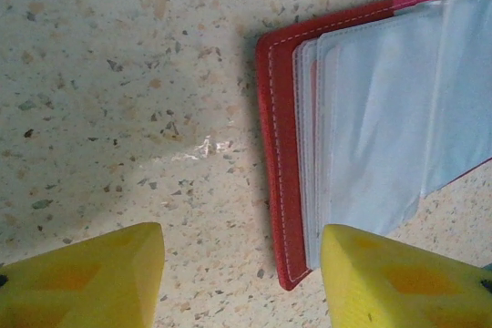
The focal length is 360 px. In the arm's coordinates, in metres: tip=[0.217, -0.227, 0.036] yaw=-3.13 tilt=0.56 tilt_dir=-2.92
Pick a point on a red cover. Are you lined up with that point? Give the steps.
Red cover: at (276, 46)
Spot straight below the gripper: (199, 192)
Offset right in the image: about 0.023 m
Offset up in the image: about 0.047 m
Image right, in the arm's axes = (cos(yaw), sin(yaw)) = (cos(-3.13), sin(-3.13)) = (-1.000, -0.012)
Image up, in the arm's axes = (-sin(yaw), cos(yaw)) = (0.012, -1.000)
Move = offset right * image right + offset up * image up = 0.023 * (-1.000, -0.012) + 0.047 * (0.012, -1.000) = (-0.022, -0.047) m
New position = tip + move = (0.217, -0.227) + (-0.022, -0.047) = (0.195, -0.274) m
Length of the move = sqrt((-0.022)^2 + (-0.047)^2) = 0.052 m
Lined up (within 0.02 m)? 0.052 >= 0.02, so no
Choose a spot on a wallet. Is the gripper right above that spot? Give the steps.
Wallet: at (385, 96)
Spot straight below the gripper: (199, 192)
Offset right in the image: about 0.069 m
Offset up in the image: about 0.024 m
Image right, in the arm's axes = (cos(yaw), sin(yaw)) = (cos(-3.13), sin(-3.13)) = (-1.000, -0.012)
Image up, in the arm's axes = (-sin(yaw), cos(yaw)) = (0.012, -1.000)
Move = offset right * image right + offset up * image up = 0.069 * (-1.000, -0.012) + 0.024 * (0.012, -1.000) = (-0.069, -0.025) m
New position = tip + move = (0.217, -0.227) + (-0.069, -0.025) = (0.148, -0.252) m
Length of the move = sqrt((-0.069)^2 + (-0.025)^2) = 0.073 m
Lined up (within 0.02 m)? 0.073 >= 0.02, so no
